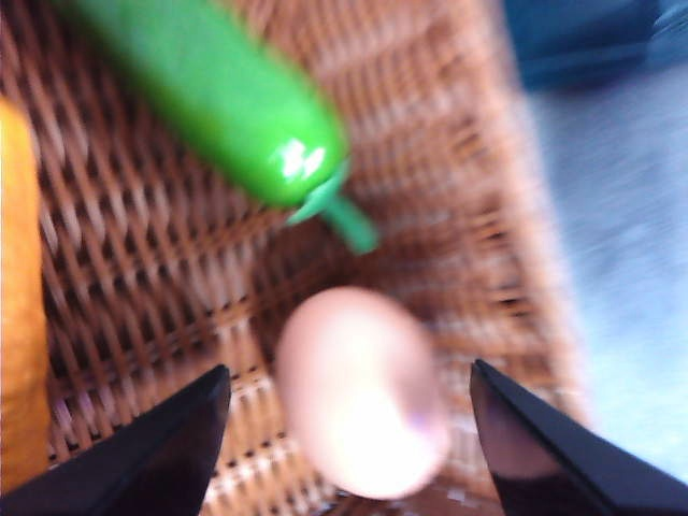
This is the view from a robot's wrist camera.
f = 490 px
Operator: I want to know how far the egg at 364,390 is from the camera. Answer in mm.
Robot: 117 mm
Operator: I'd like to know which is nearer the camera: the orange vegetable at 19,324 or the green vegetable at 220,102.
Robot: the orange vegetable
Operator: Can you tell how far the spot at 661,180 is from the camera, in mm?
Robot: 245 mm
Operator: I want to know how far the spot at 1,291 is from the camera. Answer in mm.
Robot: 80 mm
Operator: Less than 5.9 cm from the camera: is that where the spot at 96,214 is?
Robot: no
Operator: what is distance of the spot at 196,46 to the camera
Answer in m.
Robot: 0.106 m
